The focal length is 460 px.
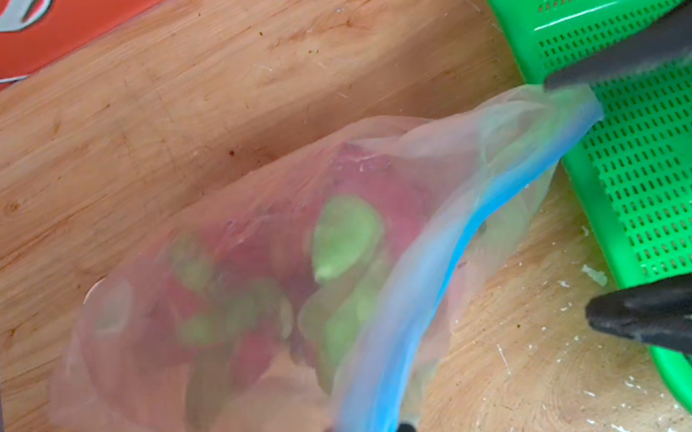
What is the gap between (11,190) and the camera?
0.488 metres

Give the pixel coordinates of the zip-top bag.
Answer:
[133,362]

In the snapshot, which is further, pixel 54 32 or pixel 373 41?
pixel 54 32

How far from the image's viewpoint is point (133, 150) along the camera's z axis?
0.473m

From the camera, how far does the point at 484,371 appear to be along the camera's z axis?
0.338 metres

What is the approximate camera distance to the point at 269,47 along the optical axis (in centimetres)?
48.1

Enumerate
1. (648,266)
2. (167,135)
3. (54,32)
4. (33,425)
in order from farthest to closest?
(54,32), (167,135), (33,425), (648,266)

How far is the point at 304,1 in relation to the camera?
493 millimetres

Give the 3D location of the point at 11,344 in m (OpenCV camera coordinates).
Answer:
(-0.300, 0.106, 0.429)

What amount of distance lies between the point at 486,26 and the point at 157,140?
0.347 m

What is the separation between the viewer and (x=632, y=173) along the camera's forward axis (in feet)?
1.173

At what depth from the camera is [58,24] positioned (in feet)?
1.698

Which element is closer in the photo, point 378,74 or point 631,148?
point 631,148

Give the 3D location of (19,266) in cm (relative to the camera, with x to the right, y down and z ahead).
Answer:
(-31.3, 4.3, 45.5)

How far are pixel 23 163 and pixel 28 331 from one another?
0.576ft

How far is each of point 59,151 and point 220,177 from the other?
0.634 ft

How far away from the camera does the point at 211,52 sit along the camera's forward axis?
49.5cm

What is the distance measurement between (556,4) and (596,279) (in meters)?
0.239
